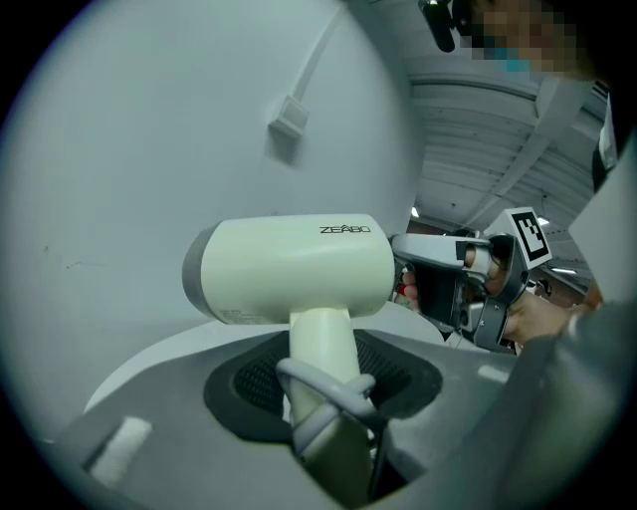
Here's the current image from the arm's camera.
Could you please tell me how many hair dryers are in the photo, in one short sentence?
There is one hair dryer in the photo.

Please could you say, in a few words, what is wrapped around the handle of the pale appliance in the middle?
A thick grey cord.

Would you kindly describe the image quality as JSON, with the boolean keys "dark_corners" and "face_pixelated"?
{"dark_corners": true, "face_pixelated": true}

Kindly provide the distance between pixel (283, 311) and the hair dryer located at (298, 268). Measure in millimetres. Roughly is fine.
29 mm.

